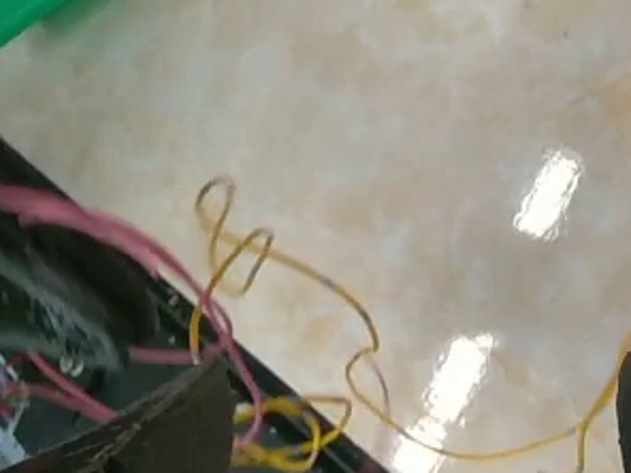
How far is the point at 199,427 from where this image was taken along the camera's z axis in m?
0.129

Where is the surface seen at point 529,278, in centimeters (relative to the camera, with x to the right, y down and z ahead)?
(8.3, 1.6, 31.7)

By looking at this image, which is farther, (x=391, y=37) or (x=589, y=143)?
(x=391, y=37)

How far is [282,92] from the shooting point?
16.62 inches

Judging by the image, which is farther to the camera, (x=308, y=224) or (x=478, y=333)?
(x=308, y=224)

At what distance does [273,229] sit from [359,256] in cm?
5.5

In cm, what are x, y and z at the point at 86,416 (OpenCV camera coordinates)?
(-12.3, 9.8, 47.5)

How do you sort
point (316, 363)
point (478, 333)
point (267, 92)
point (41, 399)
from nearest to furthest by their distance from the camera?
point (478, 333)
point (316, 363)
point (267, 92)
point (41, 399)

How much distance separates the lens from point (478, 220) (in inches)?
13.24

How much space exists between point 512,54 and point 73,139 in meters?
0.297

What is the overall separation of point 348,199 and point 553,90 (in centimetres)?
10.7

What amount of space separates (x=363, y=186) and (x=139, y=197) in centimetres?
15.6

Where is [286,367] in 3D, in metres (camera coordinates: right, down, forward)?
(-0.012, 0.061, 0.392)

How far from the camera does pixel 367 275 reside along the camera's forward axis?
0.369 m

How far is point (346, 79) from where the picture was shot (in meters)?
0.396

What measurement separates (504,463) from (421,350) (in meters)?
0.059

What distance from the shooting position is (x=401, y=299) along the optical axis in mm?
355

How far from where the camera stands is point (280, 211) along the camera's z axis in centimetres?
41.0

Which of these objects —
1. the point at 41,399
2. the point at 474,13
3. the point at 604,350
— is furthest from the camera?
the point at 41,399

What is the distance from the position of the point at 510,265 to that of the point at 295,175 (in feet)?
0.414

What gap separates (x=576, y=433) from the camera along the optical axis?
0.294 metres

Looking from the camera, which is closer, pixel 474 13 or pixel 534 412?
pixel 534 412

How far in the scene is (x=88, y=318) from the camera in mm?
162
